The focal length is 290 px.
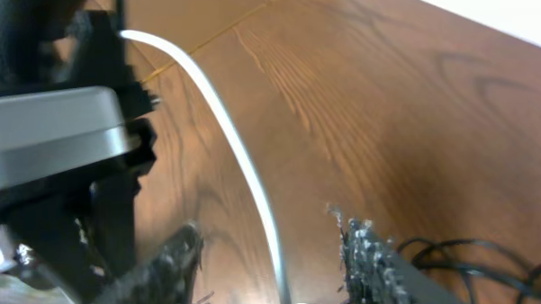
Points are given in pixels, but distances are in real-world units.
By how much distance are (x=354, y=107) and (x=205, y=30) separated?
549mm

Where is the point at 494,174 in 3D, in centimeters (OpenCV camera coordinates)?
(26.9, 2.6, 35.3)

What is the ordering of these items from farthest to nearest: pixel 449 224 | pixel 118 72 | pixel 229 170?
pixel 229 170, pixel 449 224, pixel 118 72

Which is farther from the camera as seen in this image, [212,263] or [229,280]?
[212,263]

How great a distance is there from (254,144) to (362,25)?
0.35 metres

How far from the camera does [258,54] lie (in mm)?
711

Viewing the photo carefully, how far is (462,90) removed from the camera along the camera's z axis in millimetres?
435

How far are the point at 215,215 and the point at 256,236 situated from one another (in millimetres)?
89

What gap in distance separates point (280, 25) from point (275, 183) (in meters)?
0.47

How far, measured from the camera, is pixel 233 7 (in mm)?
823

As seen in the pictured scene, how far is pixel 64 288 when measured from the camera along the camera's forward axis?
4.89 inches

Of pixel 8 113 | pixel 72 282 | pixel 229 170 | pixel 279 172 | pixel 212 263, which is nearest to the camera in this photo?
pixel 8 113

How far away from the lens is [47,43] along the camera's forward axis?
14.8 centimetres

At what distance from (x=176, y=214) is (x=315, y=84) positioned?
0.36 meters

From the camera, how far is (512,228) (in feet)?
1.04

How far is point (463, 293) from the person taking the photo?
0.987 feet

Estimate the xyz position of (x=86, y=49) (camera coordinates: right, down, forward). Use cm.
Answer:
(-6.2, -3.4, 9.6)

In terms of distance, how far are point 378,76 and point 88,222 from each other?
19.74 inches

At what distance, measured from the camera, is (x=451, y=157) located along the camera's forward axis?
0.38 meters

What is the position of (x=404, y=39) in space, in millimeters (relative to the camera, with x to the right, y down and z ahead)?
(251, -212, 544)

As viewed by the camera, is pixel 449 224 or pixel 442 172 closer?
pixel 449 224

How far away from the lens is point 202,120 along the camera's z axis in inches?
25.40

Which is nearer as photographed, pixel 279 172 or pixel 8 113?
pixel 8 113
